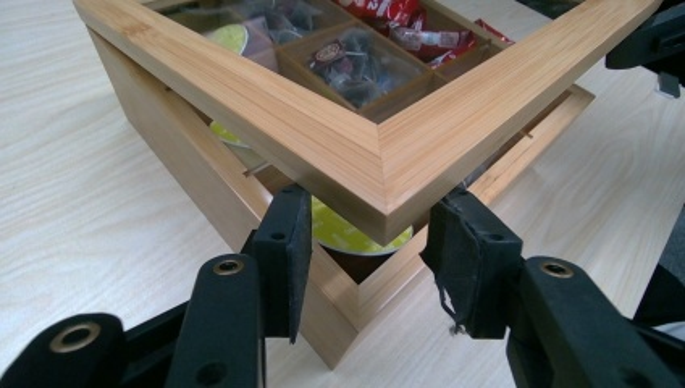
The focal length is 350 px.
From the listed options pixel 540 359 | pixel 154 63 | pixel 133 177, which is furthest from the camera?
pixel 133 177

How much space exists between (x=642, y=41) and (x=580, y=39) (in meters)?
0.067

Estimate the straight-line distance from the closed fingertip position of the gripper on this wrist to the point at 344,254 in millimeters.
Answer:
30

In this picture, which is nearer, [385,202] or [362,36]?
[385,202]

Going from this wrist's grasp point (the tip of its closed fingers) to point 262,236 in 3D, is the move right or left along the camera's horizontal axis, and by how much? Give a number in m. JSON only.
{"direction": "left", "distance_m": 0.027}

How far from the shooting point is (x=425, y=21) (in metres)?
0.269

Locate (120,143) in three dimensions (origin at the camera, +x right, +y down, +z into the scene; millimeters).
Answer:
(-156, -36, 245)

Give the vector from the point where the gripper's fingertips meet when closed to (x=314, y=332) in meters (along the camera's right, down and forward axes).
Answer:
(-0.023, 0.058, 0.052)

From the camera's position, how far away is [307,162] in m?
0.088

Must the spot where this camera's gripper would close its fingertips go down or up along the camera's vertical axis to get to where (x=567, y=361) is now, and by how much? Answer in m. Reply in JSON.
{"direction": "down", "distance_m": 0.017}

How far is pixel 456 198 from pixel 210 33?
21.0 cm

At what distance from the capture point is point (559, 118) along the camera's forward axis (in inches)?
8.24

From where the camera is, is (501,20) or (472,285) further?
(501,20)

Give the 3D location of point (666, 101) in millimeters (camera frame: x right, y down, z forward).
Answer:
(354, -102, 381)

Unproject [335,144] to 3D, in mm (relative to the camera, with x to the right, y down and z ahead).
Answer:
(-2, -13, 91)

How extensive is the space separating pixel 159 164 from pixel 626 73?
500 millimetres

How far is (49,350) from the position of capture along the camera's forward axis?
0.169 ft

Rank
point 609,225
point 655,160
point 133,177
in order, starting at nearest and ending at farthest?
point 133,177
point 609,225
point 655,160

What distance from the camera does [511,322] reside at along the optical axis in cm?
7.2

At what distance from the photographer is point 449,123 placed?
9.5cm

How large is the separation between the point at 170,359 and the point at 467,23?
0.286 metres

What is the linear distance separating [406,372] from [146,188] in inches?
7.60

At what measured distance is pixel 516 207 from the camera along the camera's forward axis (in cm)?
26.1

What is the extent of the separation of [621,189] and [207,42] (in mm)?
325

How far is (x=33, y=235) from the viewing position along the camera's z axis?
0.652ft

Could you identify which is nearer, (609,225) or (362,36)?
(362,36)

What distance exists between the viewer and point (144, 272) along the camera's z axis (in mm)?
195
